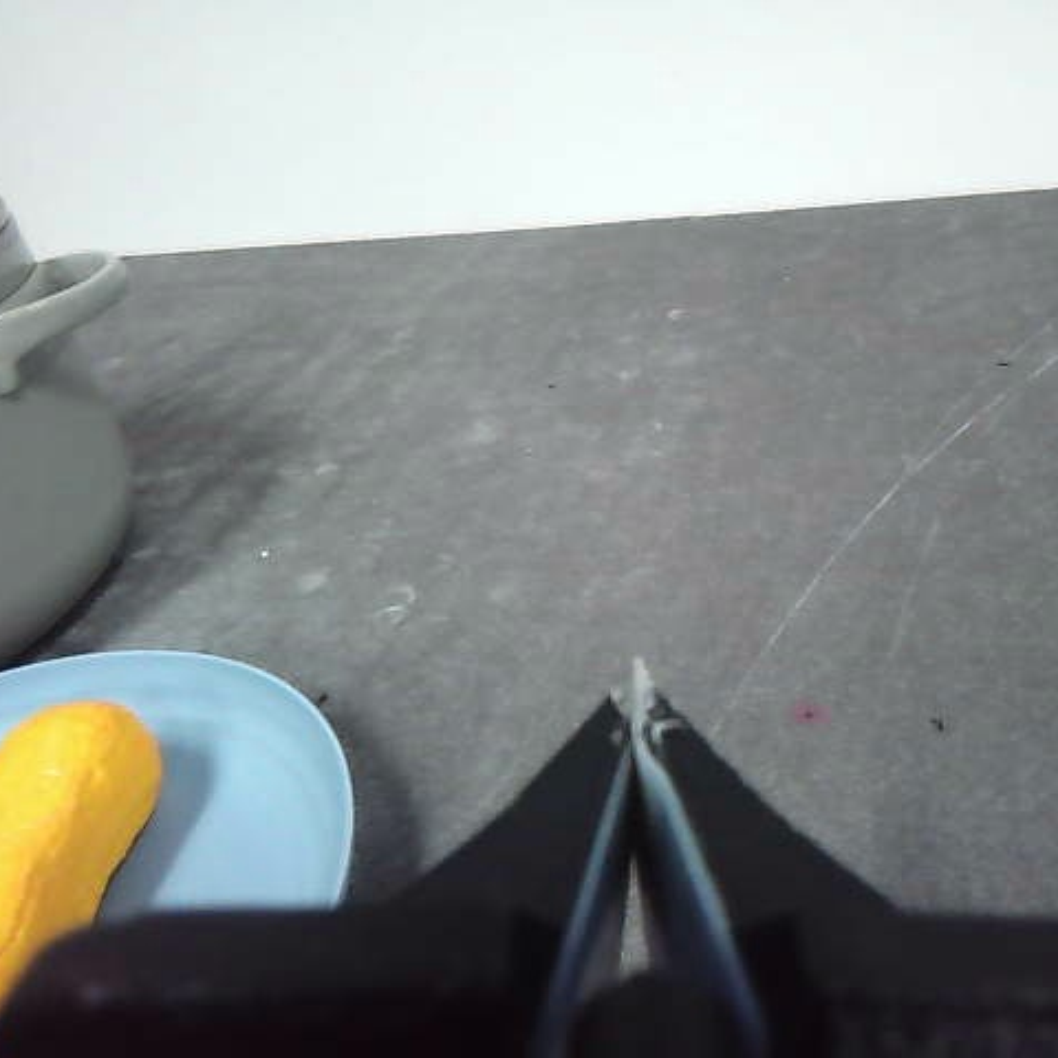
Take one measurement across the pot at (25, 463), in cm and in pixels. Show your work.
Real size: about 14.3 cm
Edges: (22, 243), (22, 649)
Size in pixels = 649 - 243 = 406 px
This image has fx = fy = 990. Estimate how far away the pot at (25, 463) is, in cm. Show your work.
Depth = focal length * real size / size in pixels = 990 * 14.3 / 406 = 34.9 cm
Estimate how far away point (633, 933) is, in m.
0.240
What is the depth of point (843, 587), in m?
0.351
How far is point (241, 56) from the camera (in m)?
0.712
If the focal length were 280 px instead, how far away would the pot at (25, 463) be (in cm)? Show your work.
Depth = focal length * real size / size in pixels = 280 * 14.3 / 406 = 9.9 cm
